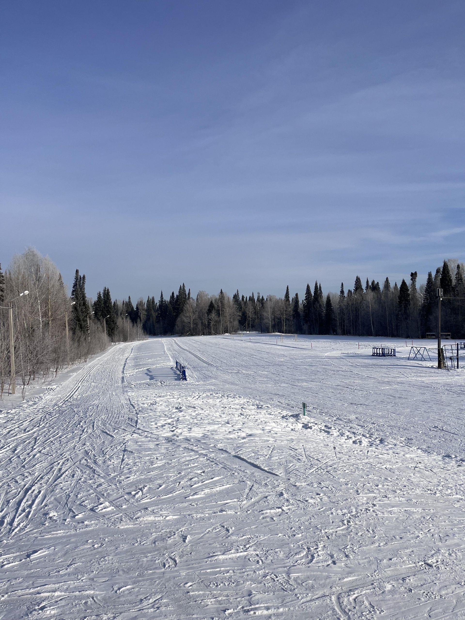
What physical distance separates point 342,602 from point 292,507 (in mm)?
2228

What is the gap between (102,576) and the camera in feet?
15.0

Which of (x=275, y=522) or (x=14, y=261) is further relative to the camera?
(x=14, y=261)

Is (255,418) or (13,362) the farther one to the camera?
(13,362)

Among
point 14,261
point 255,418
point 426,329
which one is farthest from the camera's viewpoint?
point 426,329

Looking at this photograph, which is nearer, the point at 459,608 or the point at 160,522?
the point at 459,608

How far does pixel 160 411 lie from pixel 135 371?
15.4 metres

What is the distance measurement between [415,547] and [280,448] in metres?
4.75

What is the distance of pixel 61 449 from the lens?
10203 mm

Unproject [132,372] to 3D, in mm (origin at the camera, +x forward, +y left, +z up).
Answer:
(29172, 6960, -4355)

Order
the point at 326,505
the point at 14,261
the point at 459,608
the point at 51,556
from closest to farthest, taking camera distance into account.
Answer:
the point at 459,608, the point at 51,556, the point at 326,505, the point at 14,261

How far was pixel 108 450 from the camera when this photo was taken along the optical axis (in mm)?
9820

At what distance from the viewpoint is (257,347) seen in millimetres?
52938

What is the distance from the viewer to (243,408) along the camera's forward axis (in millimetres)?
14867

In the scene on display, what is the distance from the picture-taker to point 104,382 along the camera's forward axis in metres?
24.2

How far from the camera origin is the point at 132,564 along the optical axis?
4.82 meters

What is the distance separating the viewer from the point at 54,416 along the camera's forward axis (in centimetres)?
1484

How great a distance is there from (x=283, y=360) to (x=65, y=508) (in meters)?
29.2

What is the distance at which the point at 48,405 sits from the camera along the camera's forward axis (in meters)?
17.5

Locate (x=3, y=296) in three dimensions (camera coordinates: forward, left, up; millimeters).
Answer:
(37781, 20712, 1216)

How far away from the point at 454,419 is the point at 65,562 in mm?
11574

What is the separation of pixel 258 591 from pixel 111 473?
4.62 metres

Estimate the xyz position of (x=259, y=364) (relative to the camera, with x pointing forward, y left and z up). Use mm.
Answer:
(31672, -2011, -4159)
